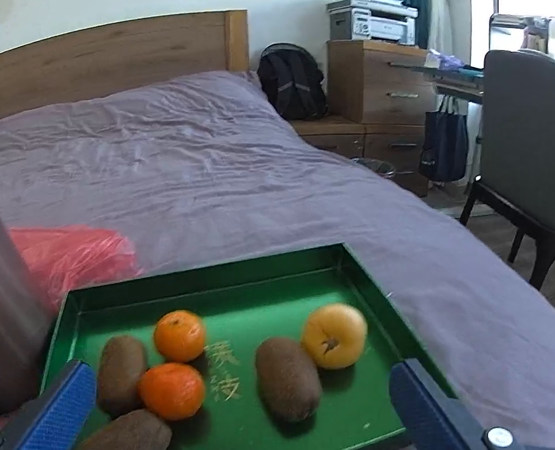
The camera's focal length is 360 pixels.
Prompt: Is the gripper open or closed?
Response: Open

Prompt: I need the actual distance from the yellow orange at pixel <335, 329> to the green tray at pixel <196, 289>, not the on-screen one.
Response: About 160 millimetres

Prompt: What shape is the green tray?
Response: Rectangular

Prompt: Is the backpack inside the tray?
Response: No, the backpack is in the background beside the bed.

Prompt: How far does the camera sit from the green tray at pixel <196, 289>?
Response: About 350 millimetres

